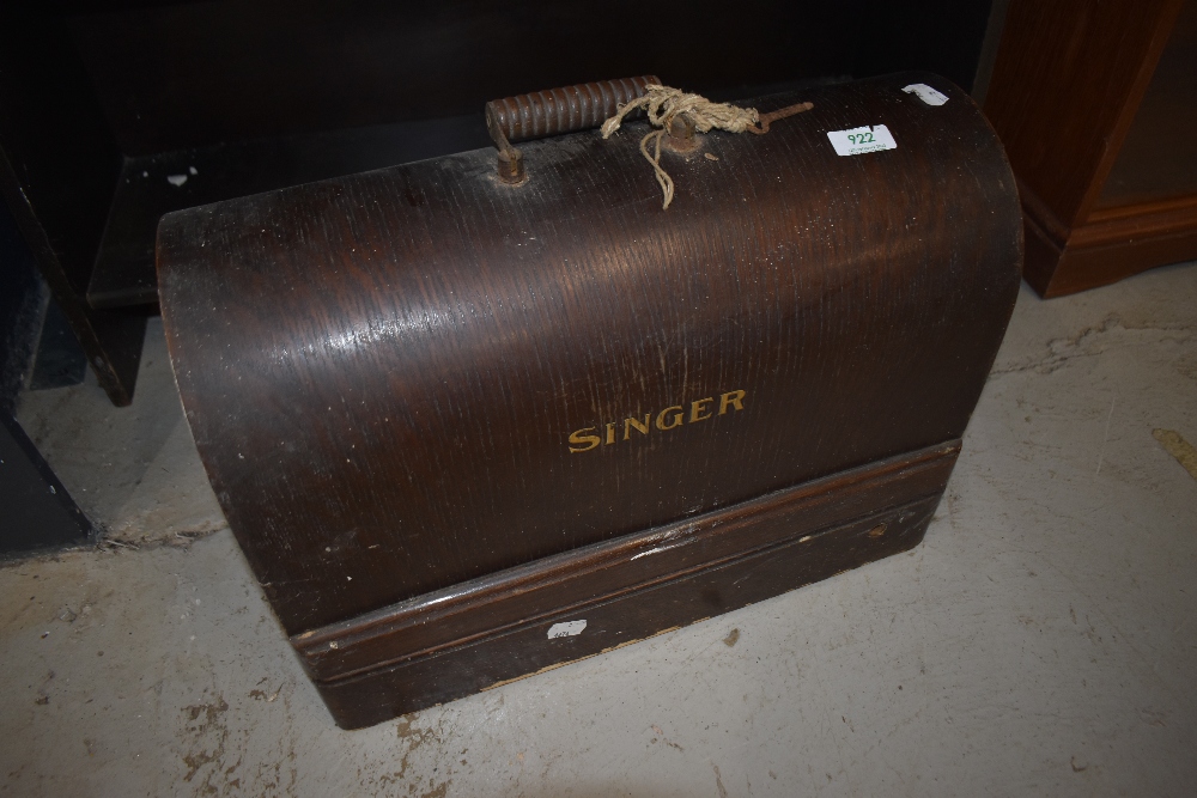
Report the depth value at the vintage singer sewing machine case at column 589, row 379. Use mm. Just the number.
650

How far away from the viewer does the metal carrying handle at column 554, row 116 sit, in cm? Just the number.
66.2

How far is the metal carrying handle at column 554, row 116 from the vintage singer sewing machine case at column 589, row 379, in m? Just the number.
0.142

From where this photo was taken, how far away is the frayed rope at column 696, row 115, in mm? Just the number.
665

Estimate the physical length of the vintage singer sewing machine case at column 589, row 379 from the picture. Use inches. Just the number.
17.8

